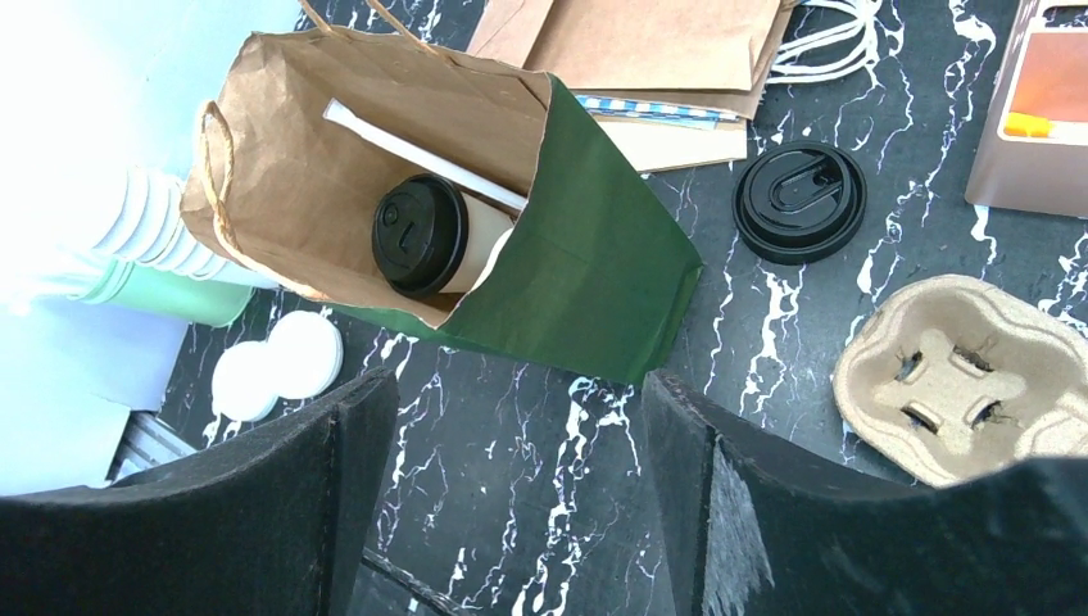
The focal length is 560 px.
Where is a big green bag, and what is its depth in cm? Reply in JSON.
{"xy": [576, 307], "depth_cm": 28.6}
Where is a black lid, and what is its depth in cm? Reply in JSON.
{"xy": [798, 204], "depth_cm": 38.5}
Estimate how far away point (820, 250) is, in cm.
38.4
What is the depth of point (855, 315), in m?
0.381
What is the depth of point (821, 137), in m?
0.417
